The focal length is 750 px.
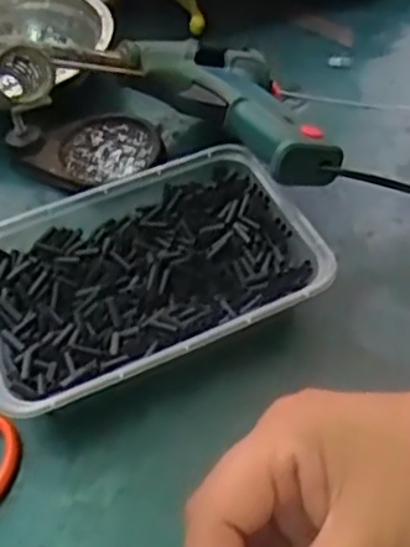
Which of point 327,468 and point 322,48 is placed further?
point 322,48

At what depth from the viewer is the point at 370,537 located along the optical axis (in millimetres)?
227

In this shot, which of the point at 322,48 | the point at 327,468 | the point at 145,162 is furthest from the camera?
the point at 322,48

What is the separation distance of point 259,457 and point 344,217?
0.691 ft

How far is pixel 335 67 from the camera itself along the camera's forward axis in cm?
50.5

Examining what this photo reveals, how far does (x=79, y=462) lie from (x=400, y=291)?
0.18m

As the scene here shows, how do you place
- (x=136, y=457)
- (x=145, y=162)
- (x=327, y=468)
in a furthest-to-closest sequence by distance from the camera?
(x=145, y=162)
(x=136, y=457)
(x=327, y=468)

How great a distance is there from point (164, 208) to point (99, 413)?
112 mm

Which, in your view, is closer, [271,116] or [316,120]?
[271,116]

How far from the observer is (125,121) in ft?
1.57

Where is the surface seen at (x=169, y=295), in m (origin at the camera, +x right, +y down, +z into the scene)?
(-0.018, 0.010, 0.382)

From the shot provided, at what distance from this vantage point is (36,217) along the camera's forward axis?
393mm

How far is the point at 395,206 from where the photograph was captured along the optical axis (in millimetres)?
418

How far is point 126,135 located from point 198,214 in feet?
0.34

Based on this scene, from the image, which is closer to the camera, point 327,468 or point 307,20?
point 327,468

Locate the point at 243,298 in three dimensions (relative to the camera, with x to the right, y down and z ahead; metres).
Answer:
(0.019, 0.012, 0.376)

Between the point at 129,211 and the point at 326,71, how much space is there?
189 millimetres

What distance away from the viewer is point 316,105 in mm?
474

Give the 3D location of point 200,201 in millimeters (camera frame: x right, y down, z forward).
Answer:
(-3, -39, 400)

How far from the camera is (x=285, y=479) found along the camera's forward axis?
23.6 cm

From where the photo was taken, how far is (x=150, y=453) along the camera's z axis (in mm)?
349

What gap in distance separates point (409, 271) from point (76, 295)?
174 millimetres

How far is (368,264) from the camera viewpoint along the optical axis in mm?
402
